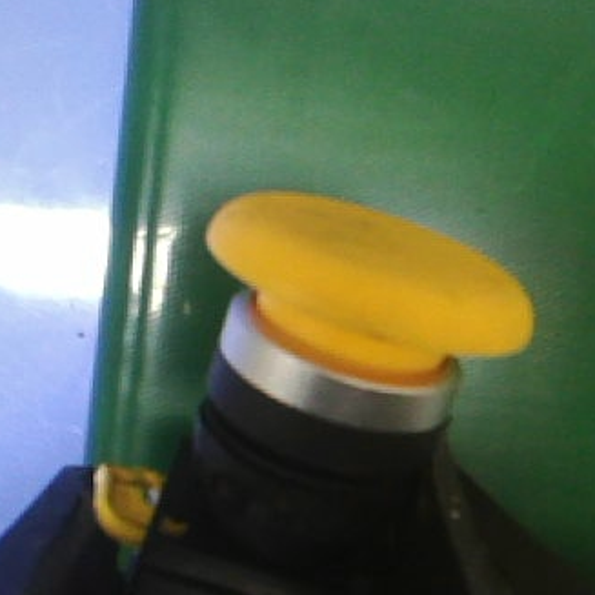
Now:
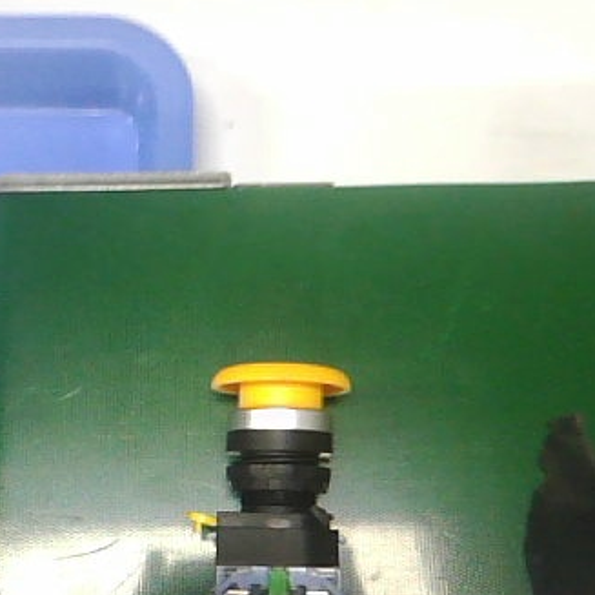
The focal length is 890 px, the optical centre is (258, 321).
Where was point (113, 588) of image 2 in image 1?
hidden
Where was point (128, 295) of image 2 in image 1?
[387, 99]
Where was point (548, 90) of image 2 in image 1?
out of view
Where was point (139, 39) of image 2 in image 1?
out of view
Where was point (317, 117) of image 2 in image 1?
out of view
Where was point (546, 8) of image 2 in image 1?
out of view
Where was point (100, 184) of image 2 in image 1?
out of view
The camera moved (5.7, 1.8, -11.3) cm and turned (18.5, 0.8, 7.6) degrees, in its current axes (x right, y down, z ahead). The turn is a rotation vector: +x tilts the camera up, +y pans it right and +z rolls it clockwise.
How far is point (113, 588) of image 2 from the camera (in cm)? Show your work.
Same point in image 1: hidden, so can't triangulate
Depth ≈ 24.7 cm
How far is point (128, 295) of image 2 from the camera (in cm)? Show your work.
Same point in image 1: (387, 99)
Lens distortion: small
Corrected for the turn = (387, 99) rotated by (-18.5, -0.8, -7.6) degrees = (360, 377)
Shift in x = 360 - 128 = 232 px
Pixels from centre = 360 - 258 = 102 px
Depth = (focal length * move right - pixels from centre * move ahead) / shift = (890 * 5.7 - 102 * (-11.3)) / 232 = (5073 - (-1152.6)) / 232 = 6225.6 / 232 = 26.8 cm
